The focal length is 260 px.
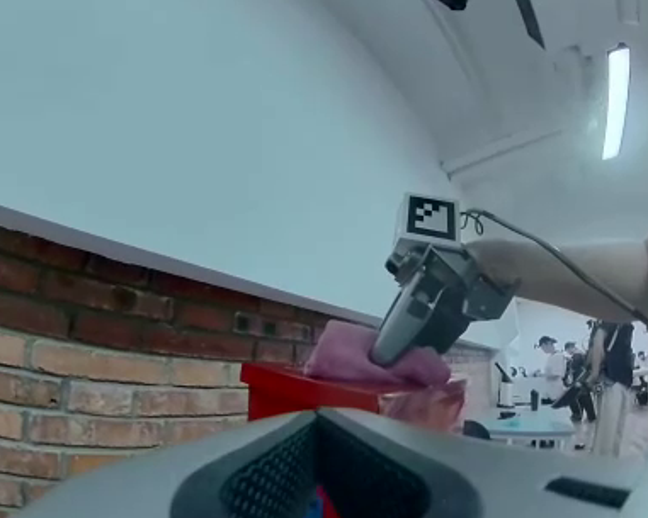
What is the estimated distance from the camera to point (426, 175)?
153.9cm

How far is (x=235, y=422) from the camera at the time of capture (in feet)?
1.520

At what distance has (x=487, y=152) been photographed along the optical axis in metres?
1.836

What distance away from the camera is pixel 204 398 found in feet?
1.430

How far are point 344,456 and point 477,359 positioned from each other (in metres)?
2.455

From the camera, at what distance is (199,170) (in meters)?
0.398

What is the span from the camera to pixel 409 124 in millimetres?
1595

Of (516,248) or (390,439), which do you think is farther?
(516,248)

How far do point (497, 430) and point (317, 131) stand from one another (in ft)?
6.433

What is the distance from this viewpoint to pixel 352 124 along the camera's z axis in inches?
35.79

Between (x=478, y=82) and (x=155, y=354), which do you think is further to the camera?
(x=478, y=82)

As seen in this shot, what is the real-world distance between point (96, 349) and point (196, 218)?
0.281 m

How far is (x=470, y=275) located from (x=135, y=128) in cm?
49.9

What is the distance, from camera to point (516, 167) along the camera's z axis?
2.135 m

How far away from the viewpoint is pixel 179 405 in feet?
1.299

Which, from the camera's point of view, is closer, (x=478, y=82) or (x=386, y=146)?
(x=386, y=146)

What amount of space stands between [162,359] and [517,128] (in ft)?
9.684

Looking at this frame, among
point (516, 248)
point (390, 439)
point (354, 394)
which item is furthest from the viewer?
point (516, 248)

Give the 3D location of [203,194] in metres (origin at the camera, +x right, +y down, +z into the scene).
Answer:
(-0.197, -0.108, 0.394)

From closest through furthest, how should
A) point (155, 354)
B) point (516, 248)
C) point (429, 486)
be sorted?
point (429, 486) → point (516, 248) → point (155, 354)

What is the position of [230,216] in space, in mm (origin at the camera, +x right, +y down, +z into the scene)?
(-160, -75, 426)

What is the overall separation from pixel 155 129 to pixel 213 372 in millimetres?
460

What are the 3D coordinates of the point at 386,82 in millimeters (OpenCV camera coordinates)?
(423, -1199, 1546)
